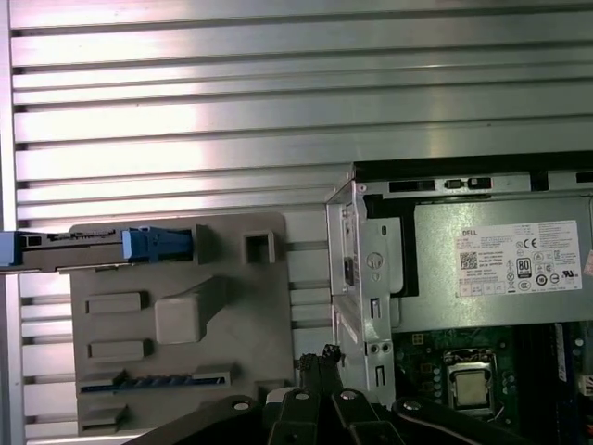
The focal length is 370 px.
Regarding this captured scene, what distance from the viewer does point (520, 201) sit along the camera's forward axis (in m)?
0.221

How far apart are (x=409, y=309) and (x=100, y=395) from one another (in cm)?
29.7

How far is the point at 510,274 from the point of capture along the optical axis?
0.724 ft

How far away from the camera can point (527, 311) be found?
0.220m

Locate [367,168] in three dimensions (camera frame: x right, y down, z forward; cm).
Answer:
(4.1, -3.4, 20.8)

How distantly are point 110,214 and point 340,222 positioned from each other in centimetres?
23.5

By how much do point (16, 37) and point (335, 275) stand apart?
1.357 feet

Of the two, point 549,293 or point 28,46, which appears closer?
point 549,293

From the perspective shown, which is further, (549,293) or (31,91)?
(31,91)

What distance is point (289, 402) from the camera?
10.7 centimetres

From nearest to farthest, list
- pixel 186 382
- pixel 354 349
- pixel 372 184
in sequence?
pixel 372 184 → pixel 354 349 → pixel 186 382

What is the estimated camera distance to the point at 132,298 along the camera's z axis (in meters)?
0.355

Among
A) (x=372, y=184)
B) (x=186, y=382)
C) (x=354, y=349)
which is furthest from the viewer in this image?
(x=186, y=382)

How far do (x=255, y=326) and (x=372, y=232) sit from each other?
0.675ft

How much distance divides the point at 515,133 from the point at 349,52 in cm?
19.4

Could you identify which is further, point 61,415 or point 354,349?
point 61,415

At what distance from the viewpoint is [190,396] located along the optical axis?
0.362 metres

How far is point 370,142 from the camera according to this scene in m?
0.381

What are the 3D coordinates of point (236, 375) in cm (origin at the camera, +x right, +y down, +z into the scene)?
(-5.8, 14.7, 36.6)

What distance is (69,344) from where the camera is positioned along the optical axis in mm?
369

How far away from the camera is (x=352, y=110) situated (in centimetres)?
38.1

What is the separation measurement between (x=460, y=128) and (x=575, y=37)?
0.158 meters

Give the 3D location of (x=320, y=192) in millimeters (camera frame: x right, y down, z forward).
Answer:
(26, -36, 379)
